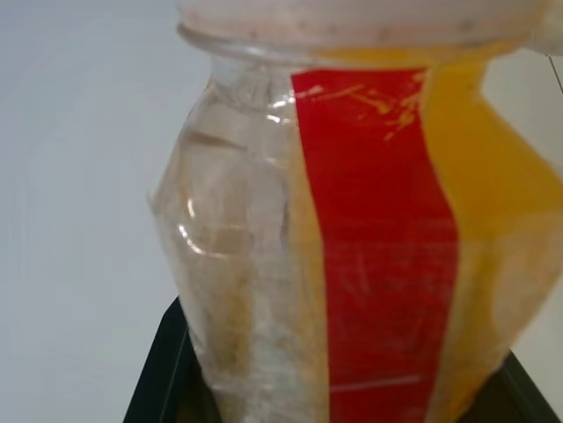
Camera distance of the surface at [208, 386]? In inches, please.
2.5 in
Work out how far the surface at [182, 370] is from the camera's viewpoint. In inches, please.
2.4 in
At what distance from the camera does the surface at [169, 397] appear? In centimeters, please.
5.8 cm
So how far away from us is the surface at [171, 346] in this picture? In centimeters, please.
6.3 cm
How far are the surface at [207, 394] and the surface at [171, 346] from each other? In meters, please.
0.011 m
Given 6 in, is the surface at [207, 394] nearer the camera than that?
Yes
